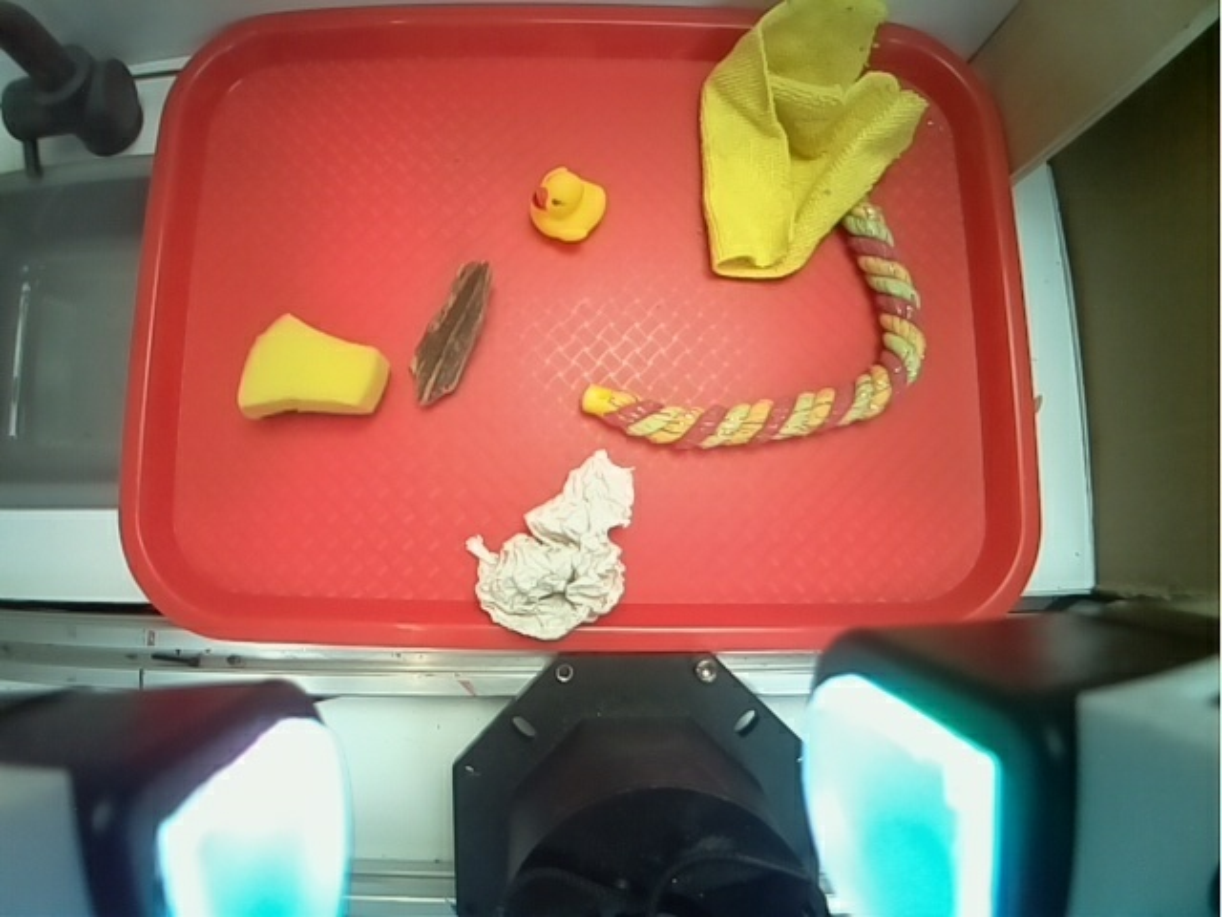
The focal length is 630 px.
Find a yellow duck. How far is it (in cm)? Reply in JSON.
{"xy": [568, 203], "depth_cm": 27.1}
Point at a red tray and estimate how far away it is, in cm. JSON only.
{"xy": [344, 115], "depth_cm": 29.1}
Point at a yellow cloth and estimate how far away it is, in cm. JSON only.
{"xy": [793, 134], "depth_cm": 28.4}
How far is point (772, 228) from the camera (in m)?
0.285
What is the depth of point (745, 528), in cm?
27.9
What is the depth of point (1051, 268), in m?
0.307
